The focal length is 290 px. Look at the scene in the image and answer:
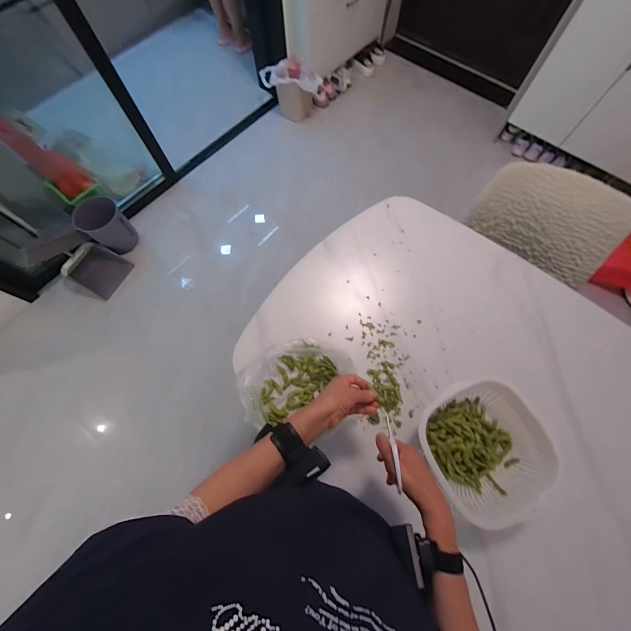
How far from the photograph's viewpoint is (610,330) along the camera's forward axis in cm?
68.8

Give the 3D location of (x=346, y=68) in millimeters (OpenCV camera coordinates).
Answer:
(213, -1703, 2017)

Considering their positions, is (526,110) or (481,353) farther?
(526,110)

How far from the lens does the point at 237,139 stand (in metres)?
1.902

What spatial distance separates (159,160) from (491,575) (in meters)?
2.097

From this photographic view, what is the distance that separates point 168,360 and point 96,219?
79.2cm

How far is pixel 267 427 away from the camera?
17.47 inches

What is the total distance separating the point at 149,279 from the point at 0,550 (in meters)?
1.320

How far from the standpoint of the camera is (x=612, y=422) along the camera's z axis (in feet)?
2.178

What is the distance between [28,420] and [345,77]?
268.5cm

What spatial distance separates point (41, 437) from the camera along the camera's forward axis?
4.406 ft

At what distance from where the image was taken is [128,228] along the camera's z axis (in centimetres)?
155.4

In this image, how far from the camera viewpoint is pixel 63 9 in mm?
1044

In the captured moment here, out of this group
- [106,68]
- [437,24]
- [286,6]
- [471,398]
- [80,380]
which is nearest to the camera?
[471,398]

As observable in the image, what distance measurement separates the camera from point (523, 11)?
1.717 metres

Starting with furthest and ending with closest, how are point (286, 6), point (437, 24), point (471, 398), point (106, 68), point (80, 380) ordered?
point (437, 24)
point (286, 6)
point (80, 380)
point (106, 68)
point (471, 398)

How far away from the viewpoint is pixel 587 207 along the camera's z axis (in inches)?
31.18

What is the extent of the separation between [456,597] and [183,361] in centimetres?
138.8

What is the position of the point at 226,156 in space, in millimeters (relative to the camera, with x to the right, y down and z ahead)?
(-563, -1013, 1863)

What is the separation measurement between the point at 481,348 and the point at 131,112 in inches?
68.51

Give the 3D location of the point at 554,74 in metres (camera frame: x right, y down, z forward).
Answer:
(1.248, -1.259, 1.528)

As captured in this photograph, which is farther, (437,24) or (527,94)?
(437,24)

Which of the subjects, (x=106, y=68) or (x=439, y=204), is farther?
(x=439, y=204)
